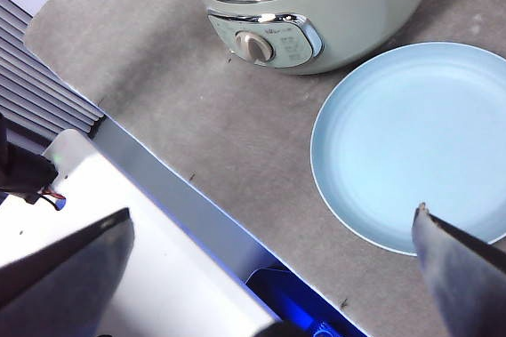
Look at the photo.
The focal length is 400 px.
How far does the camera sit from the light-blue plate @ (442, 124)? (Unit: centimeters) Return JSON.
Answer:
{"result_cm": 36.8}
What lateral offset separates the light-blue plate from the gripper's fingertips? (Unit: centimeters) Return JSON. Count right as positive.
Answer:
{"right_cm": 15.4}
